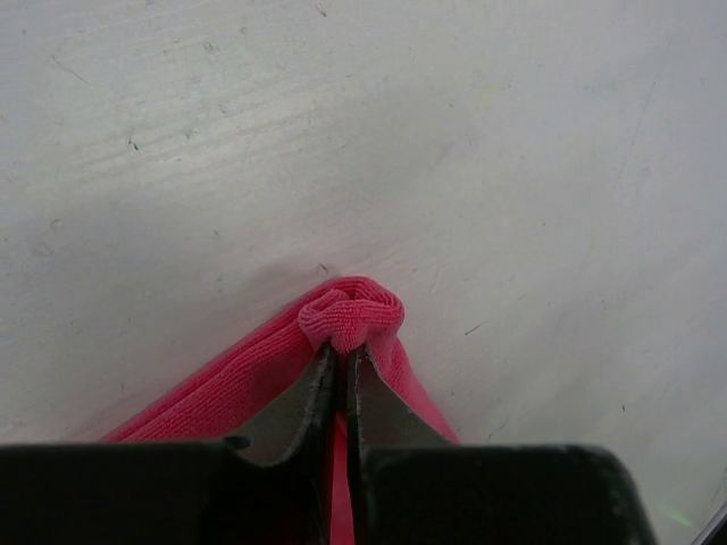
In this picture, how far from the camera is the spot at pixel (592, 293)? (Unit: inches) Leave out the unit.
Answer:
9.8
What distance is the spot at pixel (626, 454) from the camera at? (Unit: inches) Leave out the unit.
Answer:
11.3
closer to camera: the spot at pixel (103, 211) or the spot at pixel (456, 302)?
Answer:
spot at pixel (103, 211)
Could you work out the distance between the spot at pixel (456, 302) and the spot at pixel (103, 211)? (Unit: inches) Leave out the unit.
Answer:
5.6
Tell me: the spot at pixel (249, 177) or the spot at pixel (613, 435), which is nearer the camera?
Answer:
spot at pixel (249, 177)
